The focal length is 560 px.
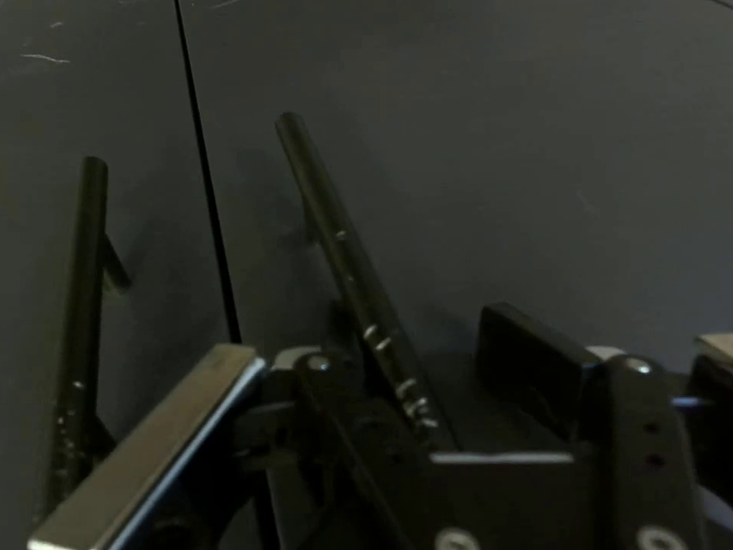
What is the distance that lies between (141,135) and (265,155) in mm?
82

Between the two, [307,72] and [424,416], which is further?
[307,72]

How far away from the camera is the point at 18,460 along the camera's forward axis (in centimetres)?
17.0

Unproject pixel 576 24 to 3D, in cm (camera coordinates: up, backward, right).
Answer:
(15.8, -36.6, 13.2)

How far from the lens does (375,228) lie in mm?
237

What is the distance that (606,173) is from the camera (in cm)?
25.2

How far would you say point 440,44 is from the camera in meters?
0.363

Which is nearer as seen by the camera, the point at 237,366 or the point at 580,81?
the point at 237,366

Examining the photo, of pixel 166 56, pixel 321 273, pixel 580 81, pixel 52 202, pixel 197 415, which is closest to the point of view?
pixel 197 415

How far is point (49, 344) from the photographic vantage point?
0.669 feet

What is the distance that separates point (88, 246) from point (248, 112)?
6.61 inches

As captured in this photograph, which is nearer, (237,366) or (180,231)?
(237,366)

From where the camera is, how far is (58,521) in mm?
78

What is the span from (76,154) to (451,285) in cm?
22.4

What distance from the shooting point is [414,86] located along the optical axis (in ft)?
1.066

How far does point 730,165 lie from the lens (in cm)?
24.9

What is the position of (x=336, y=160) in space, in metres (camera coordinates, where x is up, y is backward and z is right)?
(0.057, -0.277, -0.015)

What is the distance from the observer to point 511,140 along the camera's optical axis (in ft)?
0.907

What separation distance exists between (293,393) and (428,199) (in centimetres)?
14.6

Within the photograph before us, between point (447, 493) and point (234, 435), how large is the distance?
4.0 centimetres

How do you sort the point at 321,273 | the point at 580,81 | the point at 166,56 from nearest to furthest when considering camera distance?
the point at 321,273 < the point at 580,81 < the point at 166,56

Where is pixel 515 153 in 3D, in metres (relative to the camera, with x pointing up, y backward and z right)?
(0.057, -0.269, 0.069)
